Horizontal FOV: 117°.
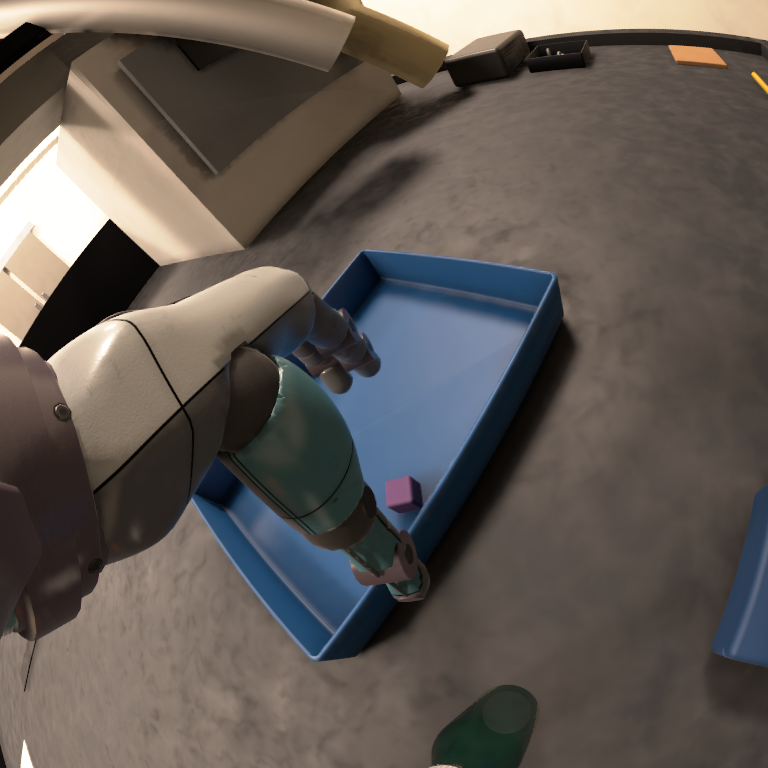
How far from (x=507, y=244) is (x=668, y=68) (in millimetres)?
897

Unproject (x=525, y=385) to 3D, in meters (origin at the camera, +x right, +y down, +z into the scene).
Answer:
(0.130, 0.001, 0.328)

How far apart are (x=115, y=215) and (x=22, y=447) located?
164.7cm

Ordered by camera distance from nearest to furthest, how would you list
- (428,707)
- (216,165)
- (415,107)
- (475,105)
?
1. (428,707)
2. (216,165)
3. (475,105)
4. (415,107)

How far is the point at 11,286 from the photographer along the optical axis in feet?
10.304

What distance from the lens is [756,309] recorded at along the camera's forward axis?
0.798 ft

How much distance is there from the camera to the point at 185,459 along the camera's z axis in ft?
0.237

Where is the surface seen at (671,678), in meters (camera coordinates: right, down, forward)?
(0.207, 0.212, 0.153)

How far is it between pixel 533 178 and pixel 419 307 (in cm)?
30.9

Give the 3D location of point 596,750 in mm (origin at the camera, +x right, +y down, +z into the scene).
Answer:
(155, 268, 147)

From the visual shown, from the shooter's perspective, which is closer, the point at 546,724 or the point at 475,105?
the point at 546,724

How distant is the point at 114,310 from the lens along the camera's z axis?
134.2 centimetres

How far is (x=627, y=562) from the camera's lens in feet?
0.723

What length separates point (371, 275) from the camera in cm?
52.1

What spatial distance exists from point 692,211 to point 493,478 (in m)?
0.432

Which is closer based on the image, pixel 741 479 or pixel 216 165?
pixel 741 479

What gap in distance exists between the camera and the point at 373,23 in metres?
0.700

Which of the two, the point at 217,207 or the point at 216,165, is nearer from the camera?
the point at 216,165

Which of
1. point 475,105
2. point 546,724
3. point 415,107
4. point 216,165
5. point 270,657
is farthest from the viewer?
point 415,107

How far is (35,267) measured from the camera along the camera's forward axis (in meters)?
3.366

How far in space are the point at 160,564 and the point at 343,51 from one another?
131.6 cm

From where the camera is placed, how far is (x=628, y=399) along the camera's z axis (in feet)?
0.933

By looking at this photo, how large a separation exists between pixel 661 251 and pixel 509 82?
0.882 meters
